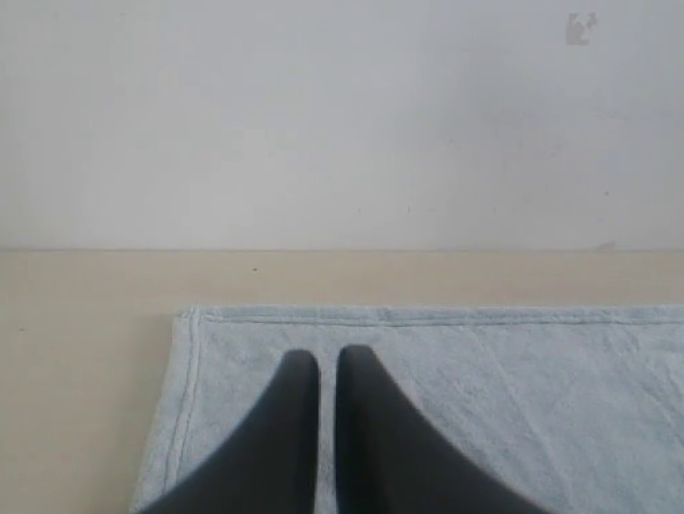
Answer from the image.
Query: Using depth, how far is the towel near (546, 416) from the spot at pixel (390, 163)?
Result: about 30.8 centimetres
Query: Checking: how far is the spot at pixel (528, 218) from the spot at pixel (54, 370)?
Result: about 48.8 centimetres
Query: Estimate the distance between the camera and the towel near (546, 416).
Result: about 46.5 centimetres
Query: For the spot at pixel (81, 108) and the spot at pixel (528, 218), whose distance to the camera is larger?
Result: the spot at pixel (528, 218)
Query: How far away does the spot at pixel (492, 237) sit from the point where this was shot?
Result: about 72.3 centimetres
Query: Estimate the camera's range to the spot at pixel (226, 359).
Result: about 50.8 centimetres
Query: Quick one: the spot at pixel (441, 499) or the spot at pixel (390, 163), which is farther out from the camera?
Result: the spot at pixel (390, 163)
